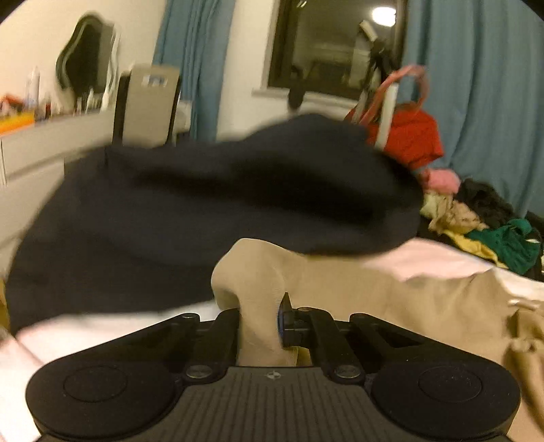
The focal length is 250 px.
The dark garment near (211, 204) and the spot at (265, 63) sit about 1.359 metres from each other.
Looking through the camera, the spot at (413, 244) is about 0.276 metres away.
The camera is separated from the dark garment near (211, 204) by 0.166 metres.
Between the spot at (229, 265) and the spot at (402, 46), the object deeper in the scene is the spot at (402, 46).
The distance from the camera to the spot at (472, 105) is 0.801 metres.
